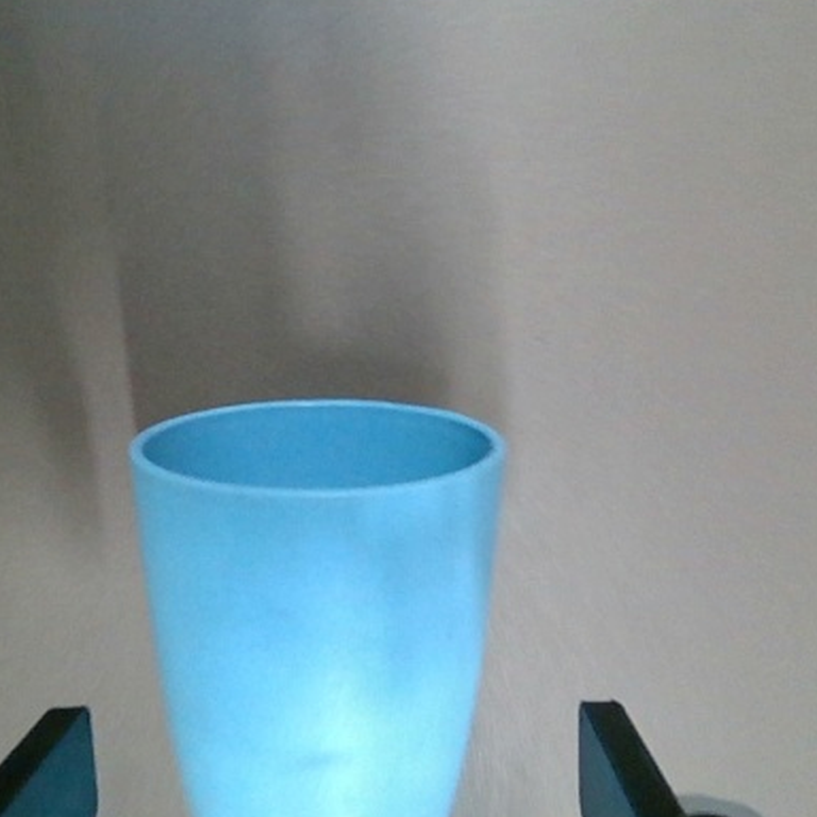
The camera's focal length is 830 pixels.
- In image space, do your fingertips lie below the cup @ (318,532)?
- yes
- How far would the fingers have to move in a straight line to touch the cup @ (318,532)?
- 4.9 cm
